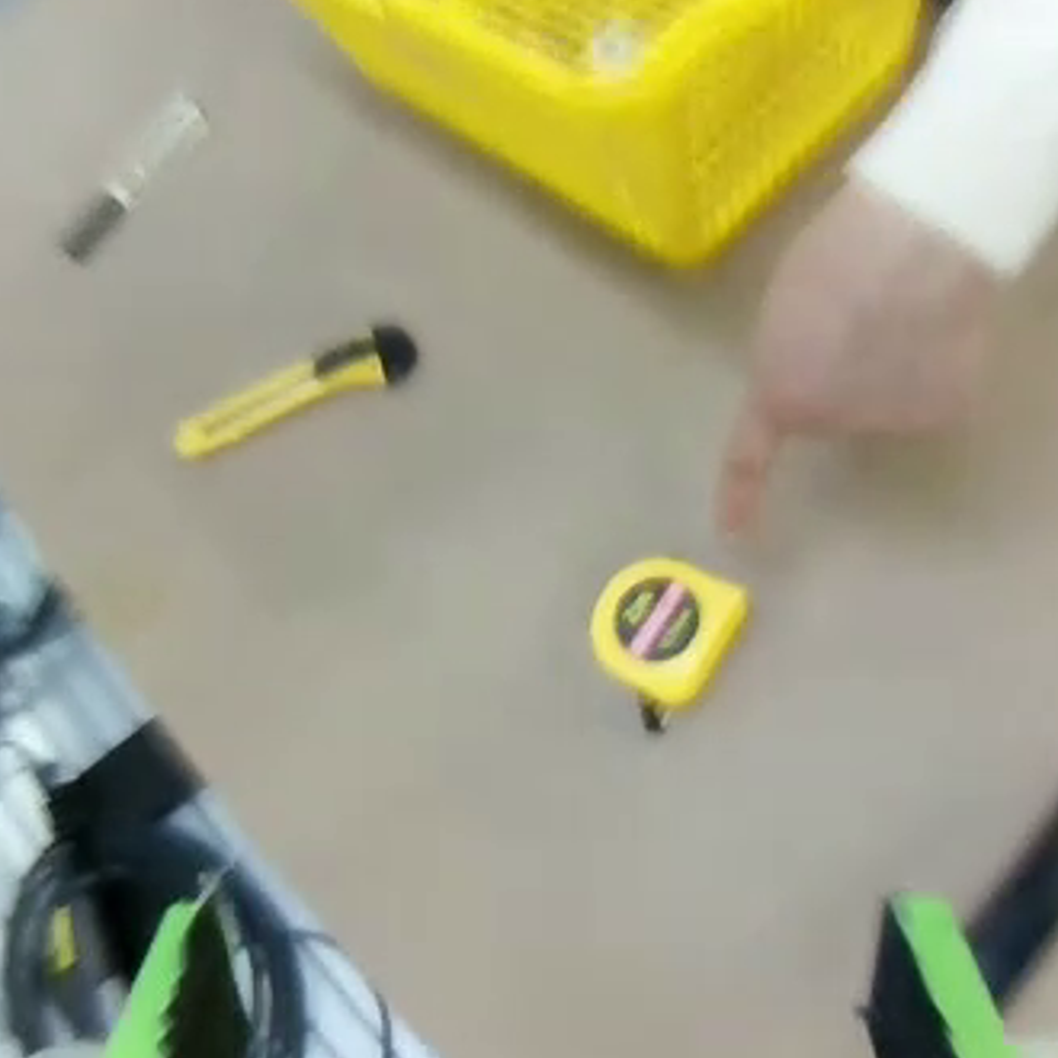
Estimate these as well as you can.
need width of the tape measure
Use mm. Number only.
59
